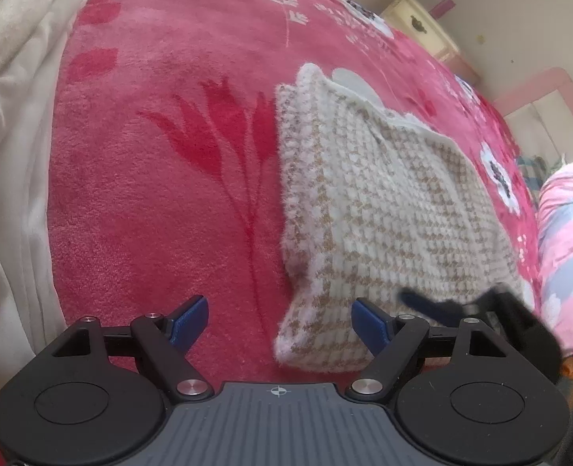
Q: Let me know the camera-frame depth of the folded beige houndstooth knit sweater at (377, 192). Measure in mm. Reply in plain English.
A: The distance from the camera to the folded beige houndstooth knit sweater at (377, 192) is 240 mm.
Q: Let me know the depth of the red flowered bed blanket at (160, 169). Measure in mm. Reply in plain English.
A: The red flowered bed blanket at (160, 169) appears at a camera distance of 189 mm.
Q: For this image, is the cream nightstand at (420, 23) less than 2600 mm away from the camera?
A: yes
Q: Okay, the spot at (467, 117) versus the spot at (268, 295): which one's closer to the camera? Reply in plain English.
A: Checking the spot at (467, 117) against the spot at (268, 295), the one with less depth is the spot at (268, 295).
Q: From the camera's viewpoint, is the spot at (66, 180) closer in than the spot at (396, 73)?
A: yes
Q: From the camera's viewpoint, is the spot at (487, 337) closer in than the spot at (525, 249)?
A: yes
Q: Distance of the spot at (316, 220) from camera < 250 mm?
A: yes
